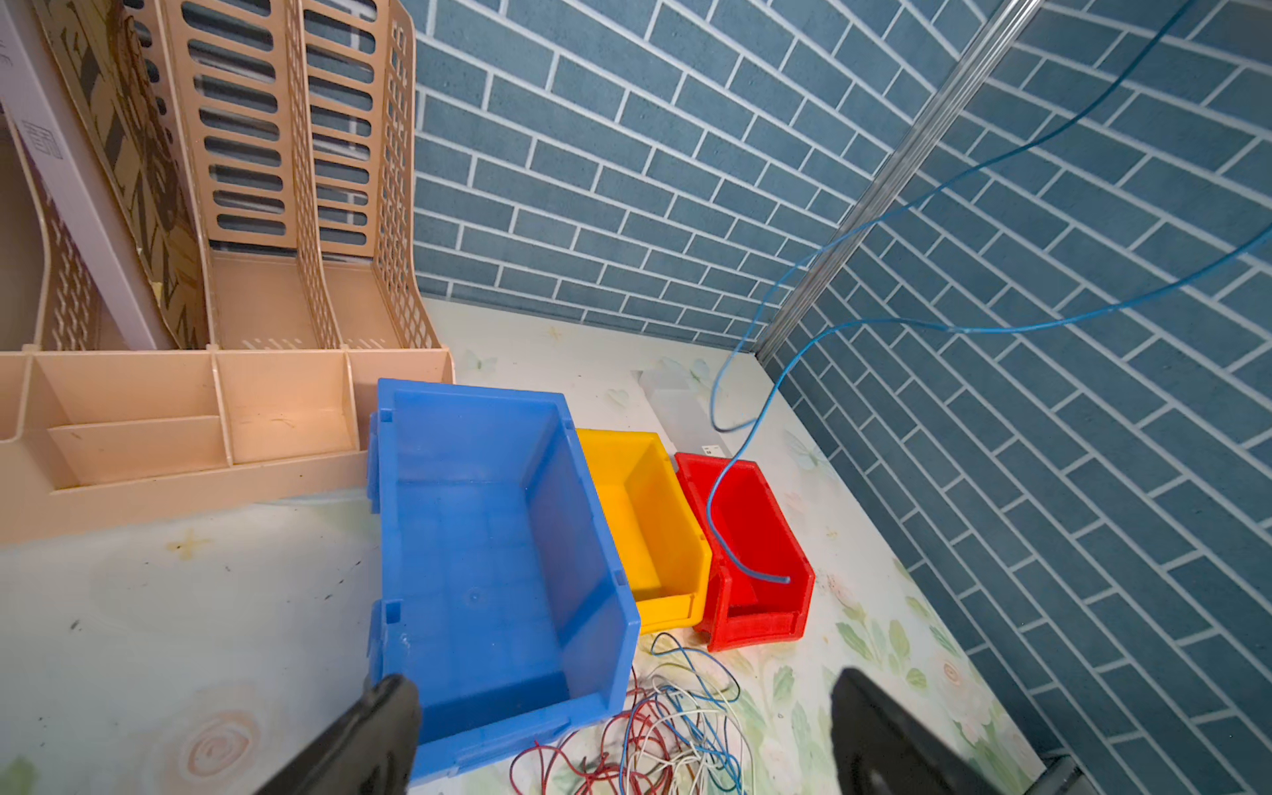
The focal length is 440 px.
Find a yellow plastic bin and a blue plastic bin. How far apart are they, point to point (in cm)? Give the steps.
Yellow plastic bin: at (660, 539), depth ≈ 45.5 cm
Blue plastic bin: at (505, 619), depth ≈ 32.2 cm
Offset across the image ≈ 12.5 cm
Depth offset = 45.5 - 32.2 = 13.3 cm
Total distance = √(offset across the image² + depth offset²) = √(12.5² + 13.3²) = 18.3 cm
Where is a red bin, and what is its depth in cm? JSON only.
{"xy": [766, 617], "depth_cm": 43.0}
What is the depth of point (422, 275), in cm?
60.8
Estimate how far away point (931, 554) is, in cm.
67.9
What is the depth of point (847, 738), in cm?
7.3
